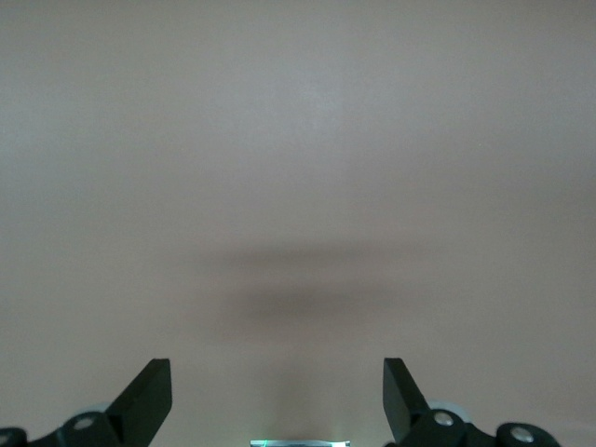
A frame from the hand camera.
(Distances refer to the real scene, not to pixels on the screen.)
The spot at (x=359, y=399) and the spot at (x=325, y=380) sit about 7.6cm from each other.
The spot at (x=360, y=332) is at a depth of 64.7cm.
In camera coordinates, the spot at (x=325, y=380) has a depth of 66.7cm.
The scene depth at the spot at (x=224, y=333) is 65.8cm.
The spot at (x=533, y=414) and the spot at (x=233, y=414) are 55.9cm apart.
